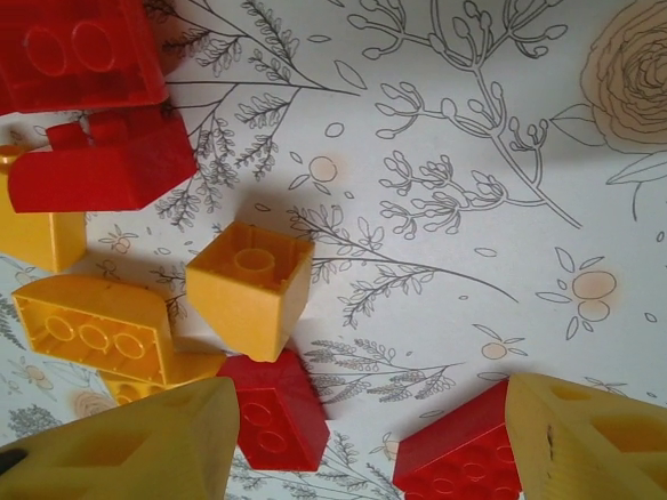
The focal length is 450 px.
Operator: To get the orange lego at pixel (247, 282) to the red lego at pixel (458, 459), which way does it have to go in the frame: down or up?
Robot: down
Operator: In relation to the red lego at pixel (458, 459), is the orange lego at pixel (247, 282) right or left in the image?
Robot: left
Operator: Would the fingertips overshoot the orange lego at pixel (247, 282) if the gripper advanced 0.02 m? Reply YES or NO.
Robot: NO
